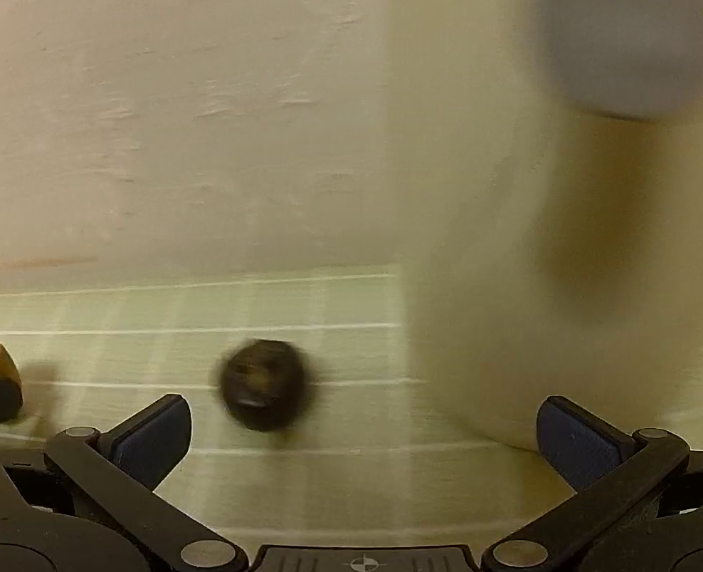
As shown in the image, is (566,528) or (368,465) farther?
(368,465)

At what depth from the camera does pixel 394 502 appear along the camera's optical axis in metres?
0.180

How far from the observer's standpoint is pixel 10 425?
0.225m

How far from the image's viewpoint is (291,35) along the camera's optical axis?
0.711 feet

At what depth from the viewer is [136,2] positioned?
0.674 ft

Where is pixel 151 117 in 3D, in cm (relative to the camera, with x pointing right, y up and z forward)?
(-9.9, 8.3, 24.2)

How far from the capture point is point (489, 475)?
7.17 inches

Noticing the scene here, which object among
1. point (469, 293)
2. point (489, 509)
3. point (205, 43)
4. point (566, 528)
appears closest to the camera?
point (566, 528)

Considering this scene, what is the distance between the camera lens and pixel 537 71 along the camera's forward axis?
0.298ft

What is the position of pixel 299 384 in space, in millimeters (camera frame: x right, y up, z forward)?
(-21, -39, 209)

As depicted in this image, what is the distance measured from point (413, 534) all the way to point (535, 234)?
0.113 metres

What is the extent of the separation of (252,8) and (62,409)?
208 millimetres

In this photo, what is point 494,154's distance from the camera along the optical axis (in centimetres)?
10.9

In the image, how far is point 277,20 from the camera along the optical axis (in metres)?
0.212

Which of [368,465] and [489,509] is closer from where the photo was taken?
[489,509]

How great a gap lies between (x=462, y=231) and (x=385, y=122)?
0.420ft

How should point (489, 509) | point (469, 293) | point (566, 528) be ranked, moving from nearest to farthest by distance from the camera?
point (566, 528) → point (469, 293) → point (489, 509)

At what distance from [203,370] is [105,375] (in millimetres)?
54

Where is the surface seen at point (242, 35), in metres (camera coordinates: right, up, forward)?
(-0.049, 0.111, 0.217)

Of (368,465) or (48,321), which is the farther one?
(48,321)

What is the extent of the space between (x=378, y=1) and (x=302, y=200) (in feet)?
0.351

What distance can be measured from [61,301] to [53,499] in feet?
0.852

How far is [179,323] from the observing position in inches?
10.65
